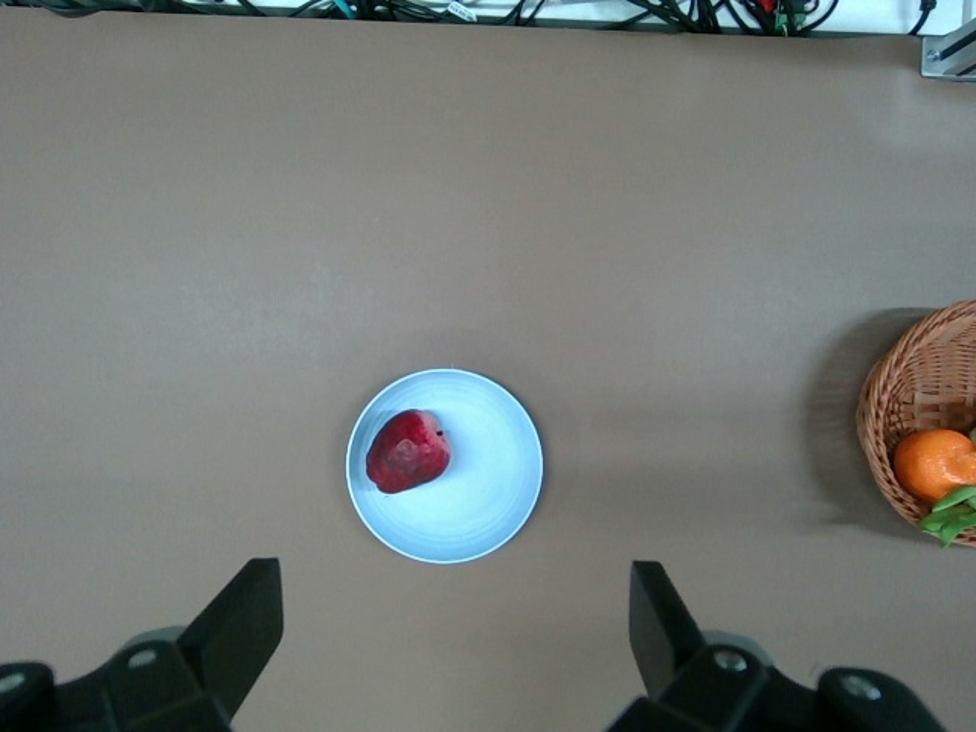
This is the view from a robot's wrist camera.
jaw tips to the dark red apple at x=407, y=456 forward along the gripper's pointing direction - 0.380 metres
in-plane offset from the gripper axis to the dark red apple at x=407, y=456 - left 0.069 metres, down 0.049 metres
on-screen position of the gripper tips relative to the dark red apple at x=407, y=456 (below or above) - below
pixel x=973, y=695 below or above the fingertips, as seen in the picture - below
